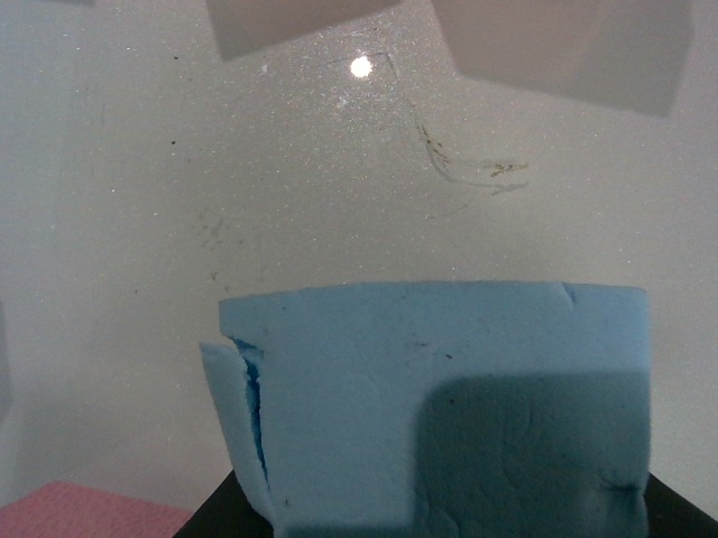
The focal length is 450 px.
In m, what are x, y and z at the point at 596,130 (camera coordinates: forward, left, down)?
(0.131, -0.070, -0.042)

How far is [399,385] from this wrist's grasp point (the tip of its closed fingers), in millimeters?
42

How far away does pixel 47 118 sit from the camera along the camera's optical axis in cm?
15.7

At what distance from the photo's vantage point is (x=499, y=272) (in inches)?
5.24

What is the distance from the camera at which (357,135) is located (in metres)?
0.140

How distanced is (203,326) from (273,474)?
0.094 metres

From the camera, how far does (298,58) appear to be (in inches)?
5.66

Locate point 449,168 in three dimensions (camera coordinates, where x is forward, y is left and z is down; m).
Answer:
(0.136, -0.027, -0.032)

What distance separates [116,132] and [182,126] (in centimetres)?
2.5

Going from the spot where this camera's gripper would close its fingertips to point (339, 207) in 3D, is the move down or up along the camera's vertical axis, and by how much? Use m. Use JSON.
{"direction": "up", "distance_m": 0.043}

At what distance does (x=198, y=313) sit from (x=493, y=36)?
128mm

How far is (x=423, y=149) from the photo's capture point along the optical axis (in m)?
0.137

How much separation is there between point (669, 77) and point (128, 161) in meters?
0.172

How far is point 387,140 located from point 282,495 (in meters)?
0.108

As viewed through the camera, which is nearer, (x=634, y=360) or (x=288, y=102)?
(x=634, y=360)

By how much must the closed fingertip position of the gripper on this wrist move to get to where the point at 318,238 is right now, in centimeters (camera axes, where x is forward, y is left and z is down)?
(4.1, 2.1, -3.4)

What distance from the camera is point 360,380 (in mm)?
60

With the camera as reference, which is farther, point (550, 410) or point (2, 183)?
point (2, 183)

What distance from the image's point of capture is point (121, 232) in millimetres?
152

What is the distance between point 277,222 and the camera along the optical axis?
0.144m

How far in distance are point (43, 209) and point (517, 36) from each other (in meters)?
0.169

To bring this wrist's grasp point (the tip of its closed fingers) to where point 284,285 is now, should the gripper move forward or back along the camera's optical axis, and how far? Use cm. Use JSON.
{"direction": "forward", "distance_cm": 4.2}

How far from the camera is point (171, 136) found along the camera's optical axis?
0.493ft

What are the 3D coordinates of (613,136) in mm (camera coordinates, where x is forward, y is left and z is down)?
(130, -74, -41)

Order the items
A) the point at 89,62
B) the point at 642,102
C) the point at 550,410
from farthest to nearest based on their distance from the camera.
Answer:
the point at 89,62, the point at 642,102, the point at 550,410

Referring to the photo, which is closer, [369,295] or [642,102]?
[369,295]

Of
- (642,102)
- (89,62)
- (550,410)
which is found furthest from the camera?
(89,62)
